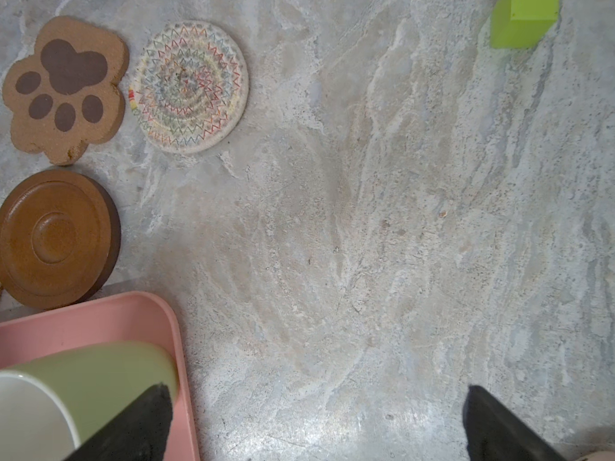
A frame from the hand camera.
<question>The green block is the target. How far do I shift sideways and vertically to align? (Unit: cm) Format: JSON Positive means left and up.</question>
<answer>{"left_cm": -14.6, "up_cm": 12.2}</answer>
<question>The paw coaster near (x=64, y=100) is the target. How far do I shift sideways and vertically to align? (Unit: cm) Format: JSON Positive means left and up.</question>
<answer>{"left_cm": 22.5, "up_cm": 6.2}</answer>
<question>What lateral offset do the fingertips have to make up to be aligned with the tray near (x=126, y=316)? (Unit: cm) Format: JSON Use signs: + is left.</question>
<answer>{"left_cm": 15.4}</answer>
<question>From the tips of the fingers, how far forward along the approach axis is the paw coaster near (x=64, y=100)? (Unit: cm) Format: JSON</question>
<answer>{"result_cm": 22.5}</answer>
<question>Would a 46 cm advance of the TCP along its approach vector fall short of the green block? Format: JSON</question>
<answer>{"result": false}</answer>
